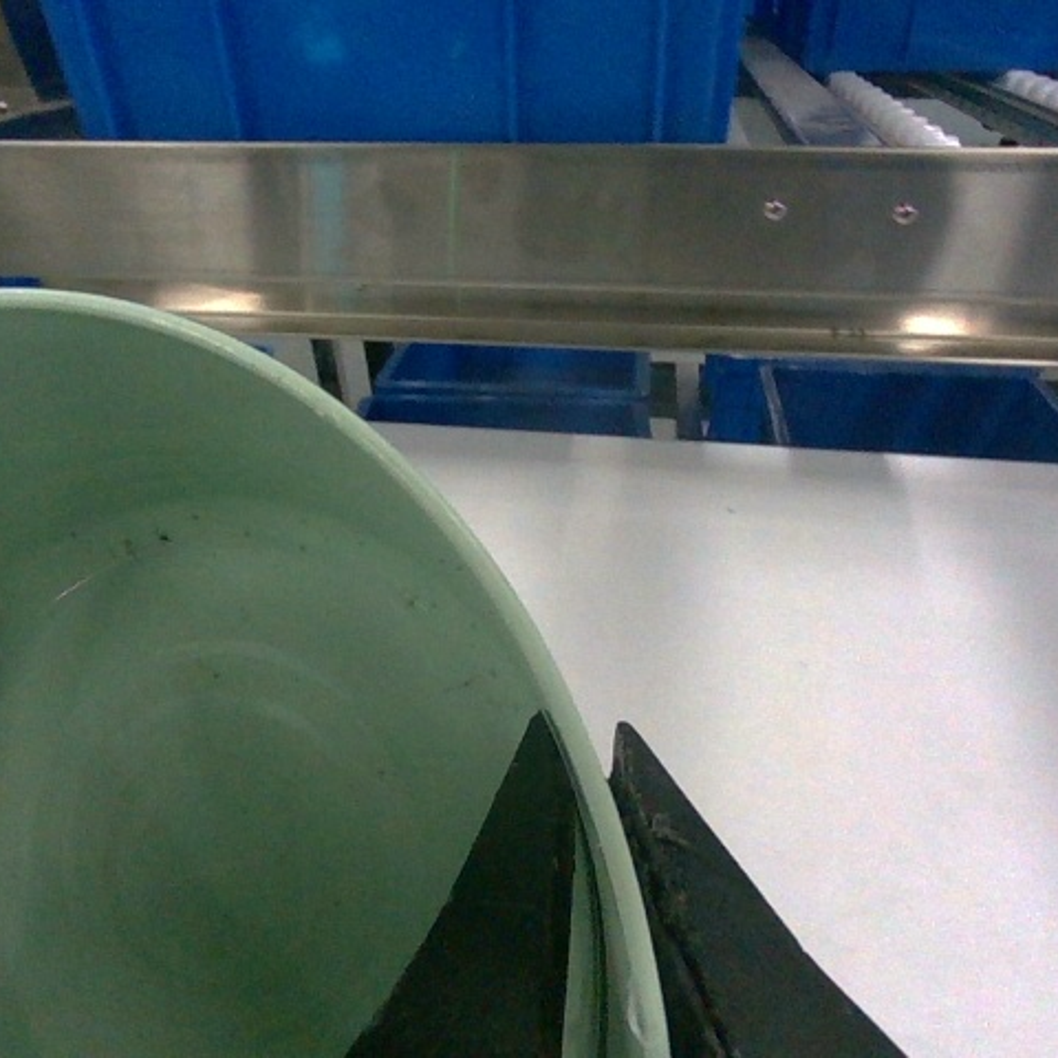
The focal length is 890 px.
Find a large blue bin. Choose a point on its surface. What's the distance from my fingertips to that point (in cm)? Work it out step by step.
Where the fingertips would meet: at (584, 747), depth ~ 10.1 cm
Large blue bin: at (426, 71), depth ~ 40.8 cm
Ahead = object depth - fingertip depth = 40.8 - 10.1 = 30.7 cm
Right of the fingertips ~ -4.6 cm
Down from the fingertips ~ -24.3 cm
Total distance = sqrt(ahead**2 + right**2 + down**2) = sqrt(30.7**2 + (-4.6)**2 + (-24.3)**2) = 39.4 cm
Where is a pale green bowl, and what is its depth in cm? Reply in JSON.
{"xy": [162, 688], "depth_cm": 11.6}
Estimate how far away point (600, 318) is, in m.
0.460
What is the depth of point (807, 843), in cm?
34.9
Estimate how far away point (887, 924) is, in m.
0.324
